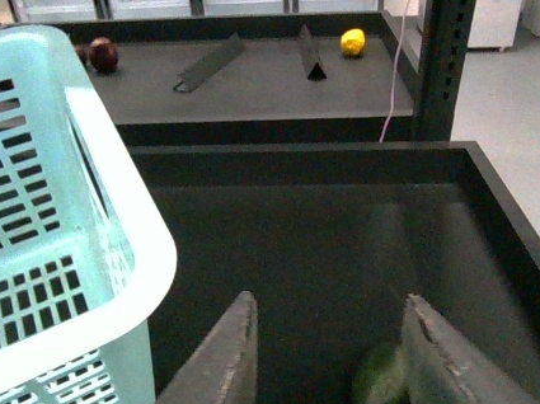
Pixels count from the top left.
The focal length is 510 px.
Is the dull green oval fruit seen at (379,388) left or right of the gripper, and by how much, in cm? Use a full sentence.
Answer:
Laterally, the dull green oval fruit seen at (379,388) lies away from the gripper tips by 8.0 centimeters to the right.
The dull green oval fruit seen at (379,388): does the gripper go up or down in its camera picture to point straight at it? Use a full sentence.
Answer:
Going by the hand-eye camera, the hand must shift toward the dull green oval fruit seen at (379,388) down.
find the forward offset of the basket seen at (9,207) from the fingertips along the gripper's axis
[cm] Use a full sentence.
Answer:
In the gripper's forward direction, the gap from the tips to the basket seen at (9,207) measures 27.3 centimeters.
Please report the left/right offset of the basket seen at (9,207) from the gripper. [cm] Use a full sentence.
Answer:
The side-to-side move that centers the gripper on the basket seen at (9,207) is 23.5 centimeters to the left.
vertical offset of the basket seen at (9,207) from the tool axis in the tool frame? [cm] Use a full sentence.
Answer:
In the gripper's frame, the vertical correction needed to align with the basket seen at (9,207) is 14.1 centimeters down.
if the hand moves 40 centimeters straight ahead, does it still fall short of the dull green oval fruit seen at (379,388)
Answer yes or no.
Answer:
no
